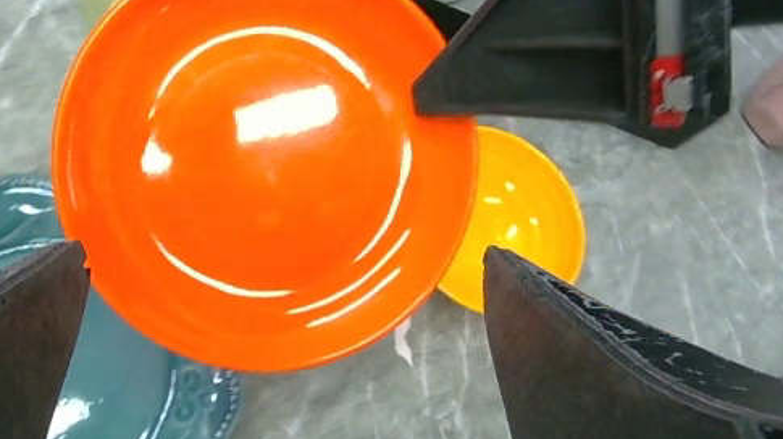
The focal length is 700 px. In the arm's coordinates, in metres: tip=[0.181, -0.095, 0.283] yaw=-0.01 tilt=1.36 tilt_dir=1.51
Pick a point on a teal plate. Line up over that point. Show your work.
Teal plate: at (146, 413)
Going straight down, the gripper lands at: (211, 365)
Error right in the image ≈ -0.015 m
Error up in the image ≈ 0.002 m
Image right, in the arm's axes = (cos(yaw), sin(yaw)) = (cos(-0.01), sin(-0.01)) = (1.000, -0.010)
Image up, in the arm's axes = (-sin(yaw), cos(yaw)) = (0.010, 1.000)
Move = error right · image right + error up · image up = -0.015 · (1.000, -0.010) + 0.002 · (0.010, 1.000) = (-0.015, 0.002) m
New position = tip + move = (0.181, -0.095) + (-0.015, 0.002) = (0.166, -0.093) m
Length of the move = √((-0.015)² + 0.002²) = 0.015 m
Lined up to begin with (within 0.02 m)? 0.015 < 0.02, so yes
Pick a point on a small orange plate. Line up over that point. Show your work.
Small orange plate: at (265, 191)
Going straight down, the gripper lands at: (211, 365)
Error right in the image ≈ 0.013 m
Error up in the image ≈ 0.063 m
Image right, in the arm's axes = (cos(yaw), sin(yaw)) = (cos(-0.01), sin(-0.01)) = (1.000, -0.010)
Image up, in the arm's axes = (-sin(yaw), cos(yaw)) = (0.010, 1.000)
Move = error right · image right + error up · image up = 0.013 · (1.000, -0.010) + 0.063 · (0.010, 1.000) = (0.014, 0.063) m
New position = tip + move = (0.181, -0.095) + (0.014, 0.063) = (0.195, -0.032) m
Length of the move = √(0.014² + 0.063²) = 0.065 m
Lined up to begin with (within 0.02 m)? 0.065 ≥ 0.02, so no
